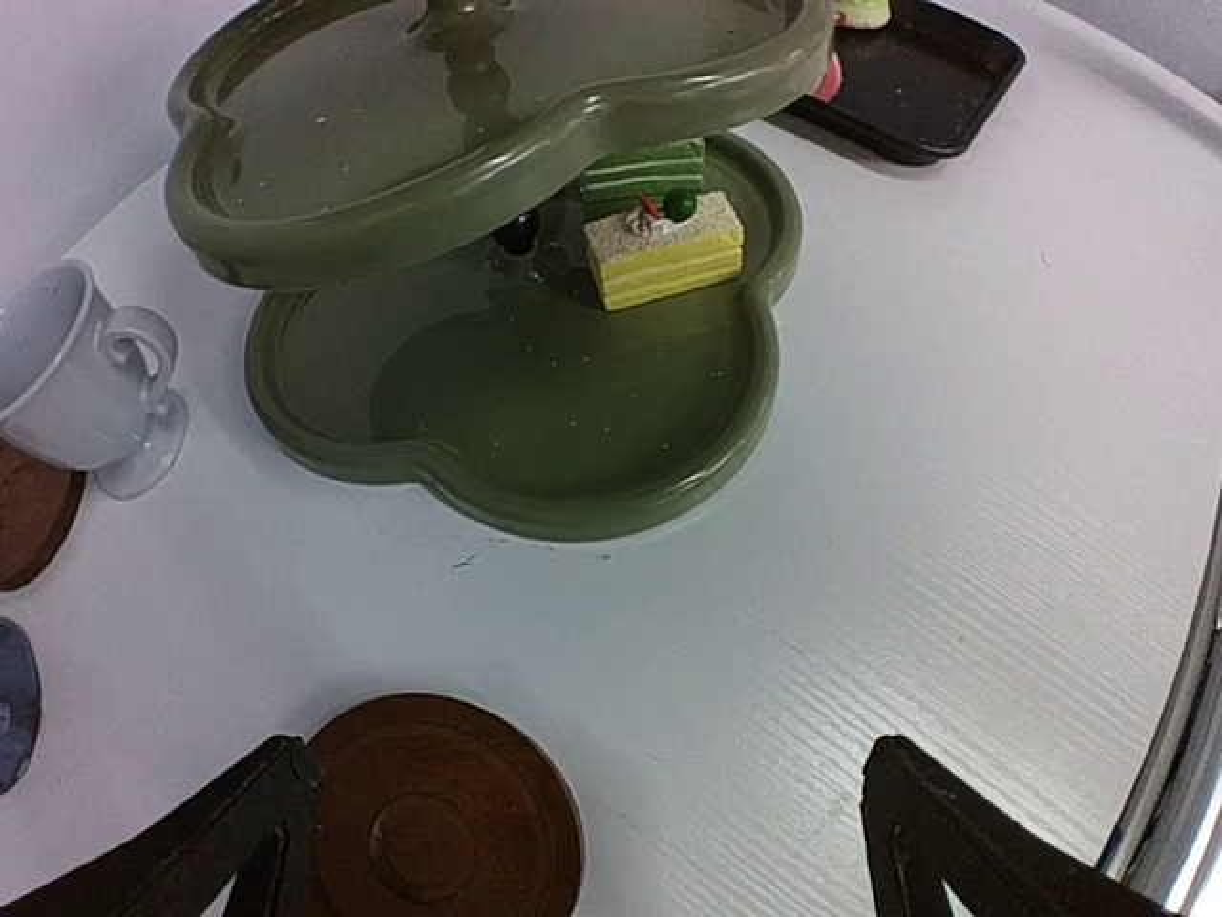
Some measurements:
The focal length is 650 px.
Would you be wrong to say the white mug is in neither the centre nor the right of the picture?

no

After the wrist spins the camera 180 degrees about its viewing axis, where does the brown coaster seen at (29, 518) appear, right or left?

right

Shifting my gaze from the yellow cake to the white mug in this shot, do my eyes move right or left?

left

